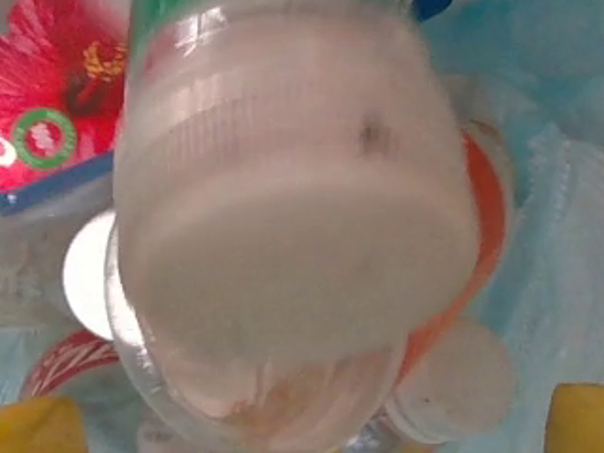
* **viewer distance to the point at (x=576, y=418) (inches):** 3
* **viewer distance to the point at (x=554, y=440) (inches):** 4
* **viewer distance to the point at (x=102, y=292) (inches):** 6
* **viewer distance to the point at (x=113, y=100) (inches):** 6
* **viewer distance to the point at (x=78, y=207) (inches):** 6
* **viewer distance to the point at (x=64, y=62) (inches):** 6
